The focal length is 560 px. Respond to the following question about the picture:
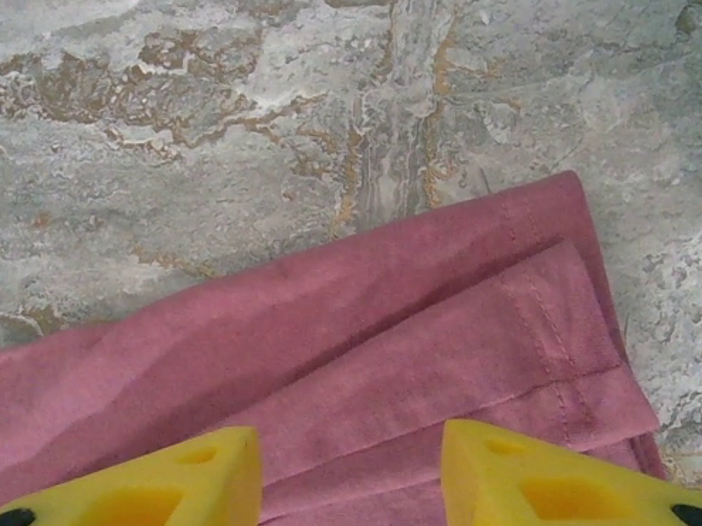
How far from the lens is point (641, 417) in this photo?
148mm

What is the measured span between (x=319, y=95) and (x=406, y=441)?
11.3cm

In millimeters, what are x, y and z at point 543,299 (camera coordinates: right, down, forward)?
(53, 10, 153)

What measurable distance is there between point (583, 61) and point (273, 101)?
0.100 metres

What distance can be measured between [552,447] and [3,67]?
246mm

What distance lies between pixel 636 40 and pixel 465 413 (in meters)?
0.119

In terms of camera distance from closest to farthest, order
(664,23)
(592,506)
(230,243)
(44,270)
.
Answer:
(592,506), (664,23), (230,243), (44,270)

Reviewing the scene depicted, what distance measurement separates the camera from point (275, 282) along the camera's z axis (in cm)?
17.7

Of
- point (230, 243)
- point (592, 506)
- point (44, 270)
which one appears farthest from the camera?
point (44, 270)

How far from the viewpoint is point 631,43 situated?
0.159 m

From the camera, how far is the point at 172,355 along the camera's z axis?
0.186m

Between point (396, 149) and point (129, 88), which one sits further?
point (129, 88)

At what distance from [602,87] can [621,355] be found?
0.256ft

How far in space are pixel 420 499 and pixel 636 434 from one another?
0.066 meters

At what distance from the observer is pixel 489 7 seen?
170 mm

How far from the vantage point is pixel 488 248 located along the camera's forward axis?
160 mm

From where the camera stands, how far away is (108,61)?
0.207 metres

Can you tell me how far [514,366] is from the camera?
0.511 ft

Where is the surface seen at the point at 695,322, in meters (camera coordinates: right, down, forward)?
(0.096, 0.017, 0.155)

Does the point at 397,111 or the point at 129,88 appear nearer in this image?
the point at 397,111

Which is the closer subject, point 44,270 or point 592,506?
point 592,506

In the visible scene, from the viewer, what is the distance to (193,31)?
19.8 cm

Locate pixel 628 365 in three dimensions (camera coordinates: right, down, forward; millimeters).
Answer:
(77, 28, 155)
